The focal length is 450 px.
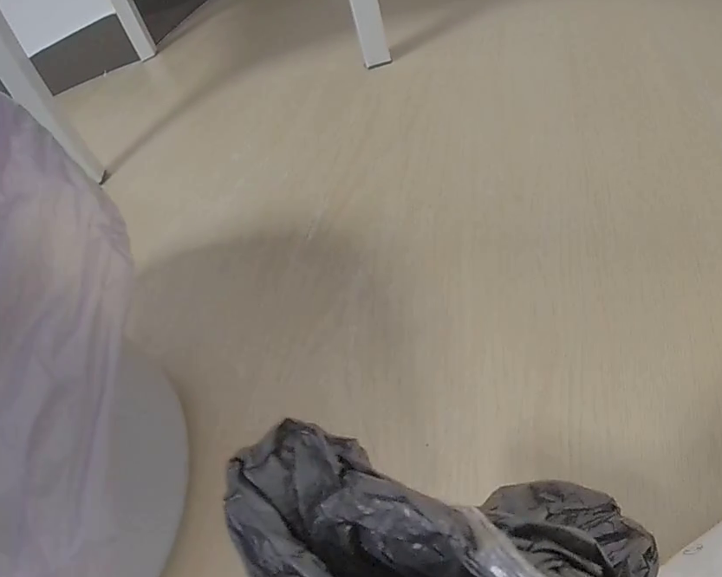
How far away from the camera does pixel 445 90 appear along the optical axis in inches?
15.81

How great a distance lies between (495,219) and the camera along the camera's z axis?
0.29 m

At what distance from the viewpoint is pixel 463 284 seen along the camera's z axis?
0.864 ft

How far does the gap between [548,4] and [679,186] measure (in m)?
0.36

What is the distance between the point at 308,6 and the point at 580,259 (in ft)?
2.04

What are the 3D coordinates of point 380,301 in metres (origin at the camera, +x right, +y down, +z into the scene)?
(0.012, 0.007, 0.276)

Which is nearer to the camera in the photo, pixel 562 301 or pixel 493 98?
pixel 562 301

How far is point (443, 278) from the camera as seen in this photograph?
10.64 inches

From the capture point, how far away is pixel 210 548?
221mm

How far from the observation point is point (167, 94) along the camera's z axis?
59.8 centimetres

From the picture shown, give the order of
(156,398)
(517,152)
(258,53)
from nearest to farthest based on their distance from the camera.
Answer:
1. (156,398)
2. (517,152)
3. (258,53)

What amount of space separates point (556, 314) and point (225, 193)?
0.958 ft

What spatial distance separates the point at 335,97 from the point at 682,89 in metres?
0.33

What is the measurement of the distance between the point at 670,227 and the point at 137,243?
41.7 centimetres

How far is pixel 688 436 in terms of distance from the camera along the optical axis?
0.544ft

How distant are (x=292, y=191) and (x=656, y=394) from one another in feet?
0.98

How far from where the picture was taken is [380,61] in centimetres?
46.1

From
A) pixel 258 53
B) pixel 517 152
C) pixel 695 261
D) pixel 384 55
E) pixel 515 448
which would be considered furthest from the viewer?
pixel 258 53

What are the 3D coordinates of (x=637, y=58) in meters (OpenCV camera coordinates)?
(0.252, -0.243, 0.370)

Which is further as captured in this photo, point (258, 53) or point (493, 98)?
point (258, 53)

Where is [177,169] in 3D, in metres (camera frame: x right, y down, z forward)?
(-0.183, -0.116, 0.455)

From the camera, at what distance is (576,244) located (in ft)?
0.83

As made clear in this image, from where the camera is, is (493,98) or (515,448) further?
(493,98)
